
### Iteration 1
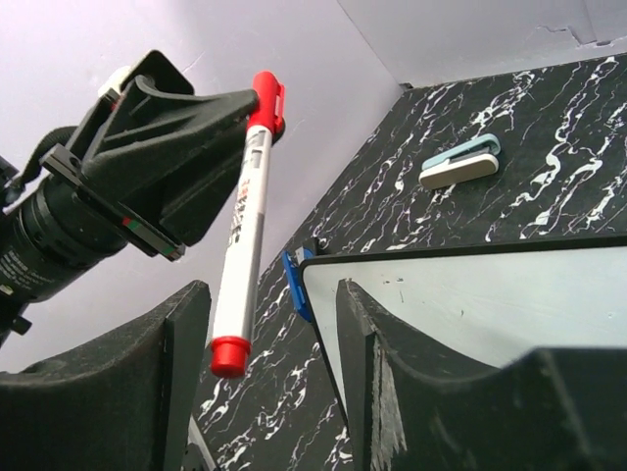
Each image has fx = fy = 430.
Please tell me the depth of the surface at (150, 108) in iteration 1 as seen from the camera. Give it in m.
~0.223 metres

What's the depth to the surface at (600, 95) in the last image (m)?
~0.515 metres


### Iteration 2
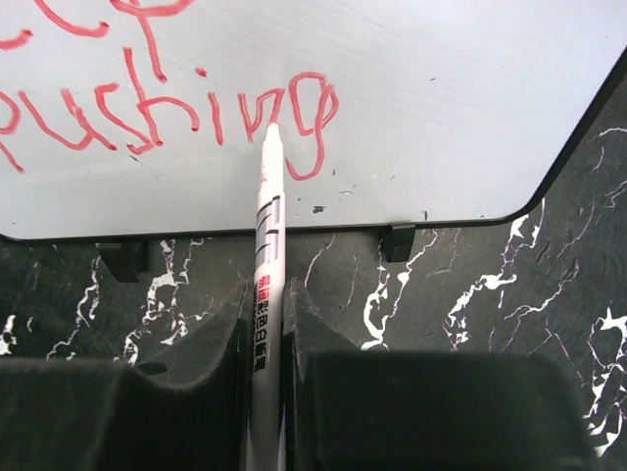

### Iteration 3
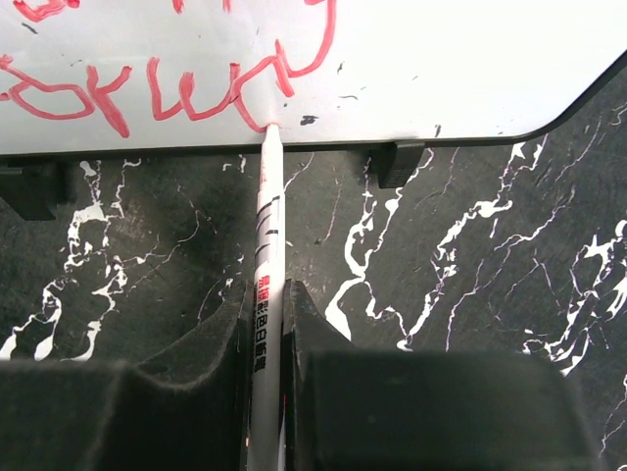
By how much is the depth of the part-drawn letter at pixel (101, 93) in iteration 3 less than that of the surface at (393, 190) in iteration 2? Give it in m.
0.079 metres

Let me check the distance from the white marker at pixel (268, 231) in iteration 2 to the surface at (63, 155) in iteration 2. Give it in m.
~0.108 metres

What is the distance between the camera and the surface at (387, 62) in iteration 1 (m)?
~0.877 metres

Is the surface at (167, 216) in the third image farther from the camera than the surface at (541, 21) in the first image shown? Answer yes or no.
No

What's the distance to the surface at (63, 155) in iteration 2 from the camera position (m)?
~0.182 metres

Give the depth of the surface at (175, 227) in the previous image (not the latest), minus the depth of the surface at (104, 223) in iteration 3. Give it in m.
0.035 metres

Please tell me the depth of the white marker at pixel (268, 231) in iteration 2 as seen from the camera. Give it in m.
~0.144 metres

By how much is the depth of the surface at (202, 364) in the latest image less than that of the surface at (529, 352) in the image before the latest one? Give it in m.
0.199 metres

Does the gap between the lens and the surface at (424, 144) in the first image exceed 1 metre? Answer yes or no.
No

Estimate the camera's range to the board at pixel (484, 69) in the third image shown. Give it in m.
~0.153 metres

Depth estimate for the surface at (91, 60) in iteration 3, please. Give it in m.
~0.124 metres

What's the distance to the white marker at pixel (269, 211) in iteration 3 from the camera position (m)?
~0.146 metres

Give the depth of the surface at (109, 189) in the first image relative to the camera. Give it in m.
~0.186 metres

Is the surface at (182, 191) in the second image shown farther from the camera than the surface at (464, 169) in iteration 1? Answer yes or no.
No

